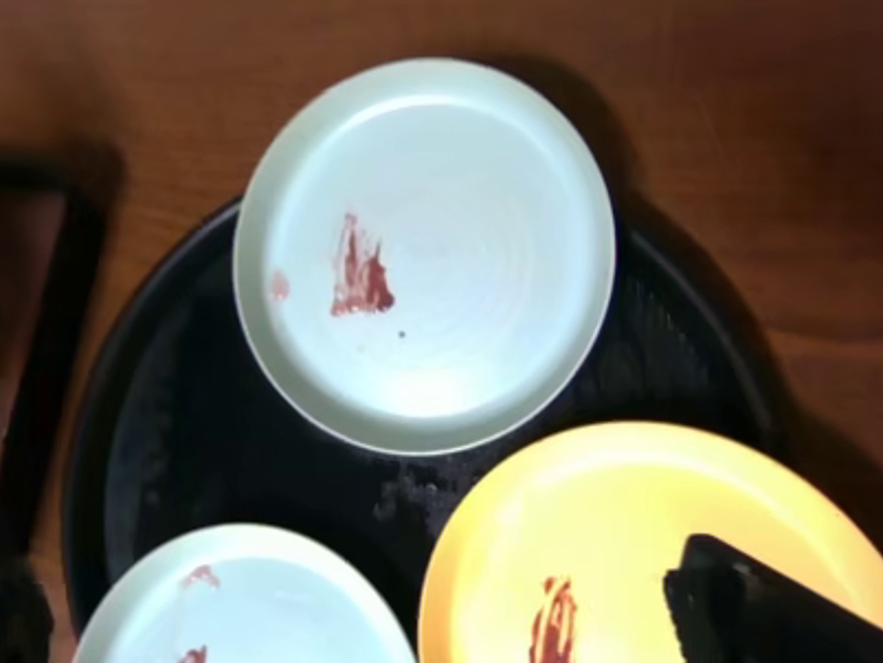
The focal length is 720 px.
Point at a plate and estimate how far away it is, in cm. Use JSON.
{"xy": [427, 229], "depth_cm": 35.1}
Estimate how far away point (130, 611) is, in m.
0.373
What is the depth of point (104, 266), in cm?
44.1
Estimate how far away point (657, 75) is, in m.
0.342
